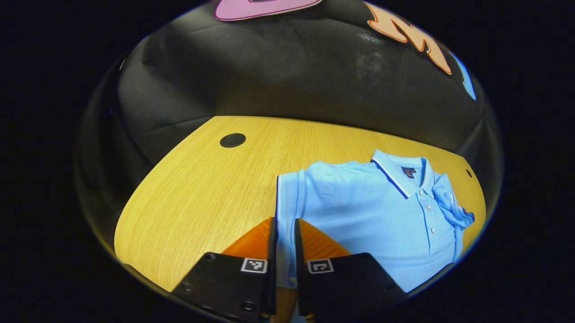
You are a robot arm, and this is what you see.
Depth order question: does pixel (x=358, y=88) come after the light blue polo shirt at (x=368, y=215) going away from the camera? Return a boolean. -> true
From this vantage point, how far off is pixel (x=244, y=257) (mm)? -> around 69 mm
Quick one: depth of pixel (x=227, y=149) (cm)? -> around 23.9 cm
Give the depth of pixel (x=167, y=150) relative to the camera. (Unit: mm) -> around 374 mm
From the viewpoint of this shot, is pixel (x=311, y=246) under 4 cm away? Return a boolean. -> false
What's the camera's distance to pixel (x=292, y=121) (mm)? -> around 328 mm
